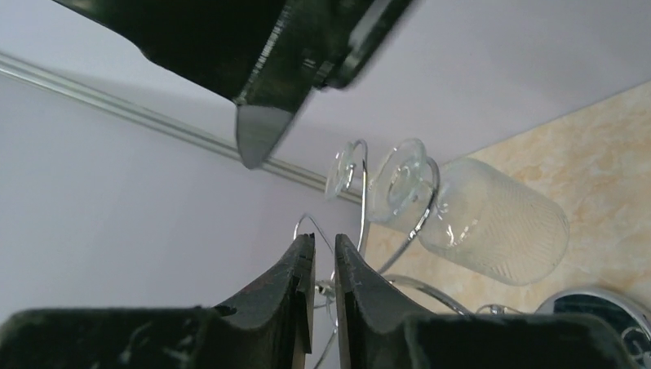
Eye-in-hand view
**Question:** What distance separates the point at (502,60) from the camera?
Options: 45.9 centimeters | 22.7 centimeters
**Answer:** 45.9 centimeters

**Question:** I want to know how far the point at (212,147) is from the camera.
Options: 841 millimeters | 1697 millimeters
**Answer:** 841 millimeters

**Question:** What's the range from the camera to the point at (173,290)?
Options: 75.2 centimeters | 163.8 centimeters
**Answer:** 75.2 centimeters

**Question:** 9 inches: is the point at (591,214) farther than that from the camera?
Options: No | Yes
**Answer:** Yes

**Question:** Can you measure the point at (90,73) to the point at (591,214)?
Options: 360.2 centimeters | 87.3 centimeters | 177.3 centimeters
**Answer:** 87.3 centimeters

